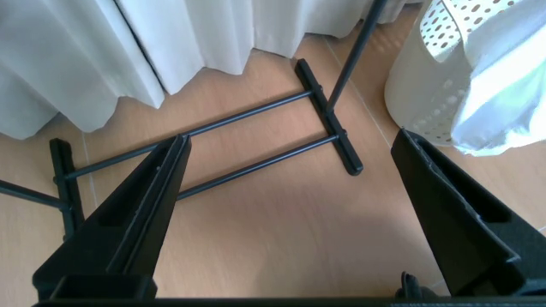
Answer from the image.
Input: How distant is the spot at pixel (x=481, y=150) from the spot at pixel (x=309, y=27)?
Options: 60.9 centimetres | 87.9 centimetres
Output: 60.9 centimetres
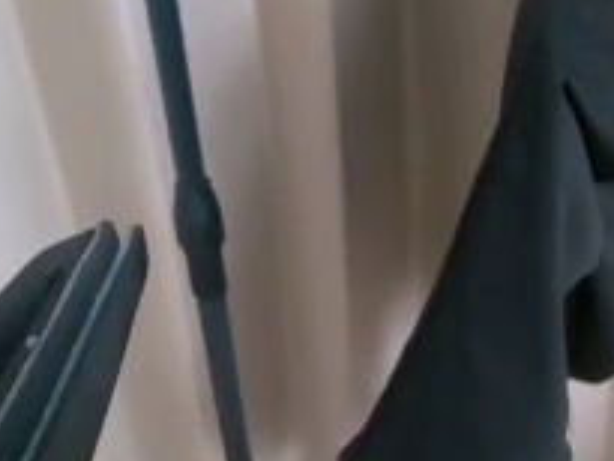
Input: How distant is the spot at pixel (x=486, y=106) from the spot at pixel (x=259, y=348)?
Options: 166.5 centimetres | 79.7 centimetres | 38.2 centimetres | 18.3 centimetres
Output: 38.2 centimetres
